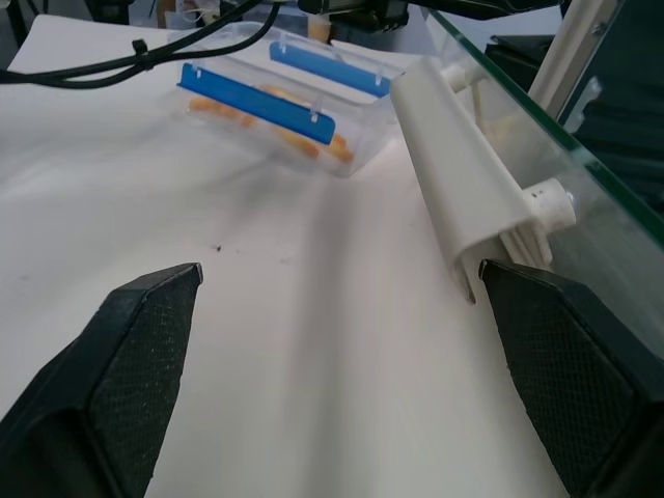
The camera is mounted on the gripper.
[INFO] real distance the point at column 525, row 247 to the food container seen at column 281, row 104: 0.25 m
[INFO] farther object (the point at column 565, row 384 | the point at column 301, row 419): the point at column 301, row 419
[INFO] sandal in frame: no
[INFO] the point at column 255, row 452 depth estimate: 0.16 m
